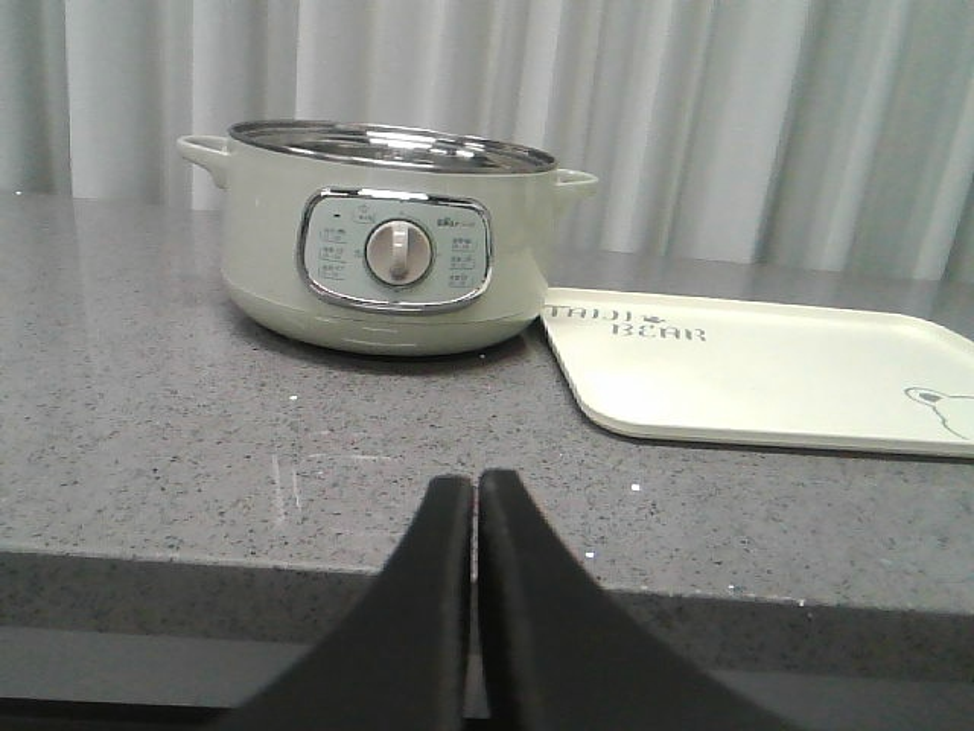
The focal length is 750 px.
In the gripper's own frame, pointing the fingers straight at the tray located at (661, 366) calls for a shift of 14.0 centimeters to the right and 14.4 centimeters down.
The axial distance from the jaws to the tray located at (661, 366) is 38.1 centimeters.
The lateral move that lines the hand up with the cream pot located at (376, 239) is 4.9 centimeters to the left.
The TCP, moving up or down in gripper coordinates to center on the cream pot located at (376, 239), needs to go 3.9 centimeters down.
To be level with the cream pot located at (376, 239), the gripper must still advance 32.9 centimeters.
